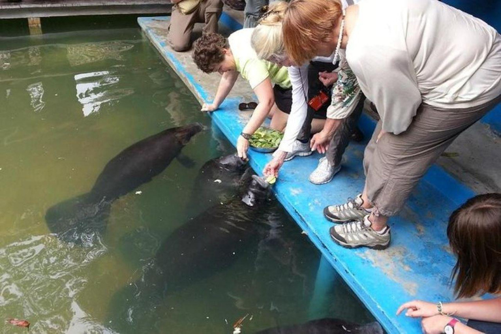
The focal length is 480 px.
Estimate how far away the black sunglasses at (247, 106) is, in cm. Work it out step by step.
Edges: (238, 107), (257, 104)
Physical size ≈ 19.9 cm
Apparent size = √((257 - 238)² + (107 - 104)²) = 19 px
Depth = focal length × physical size / apparent size = 480 × 19.9 / 19 = 502.7 cm
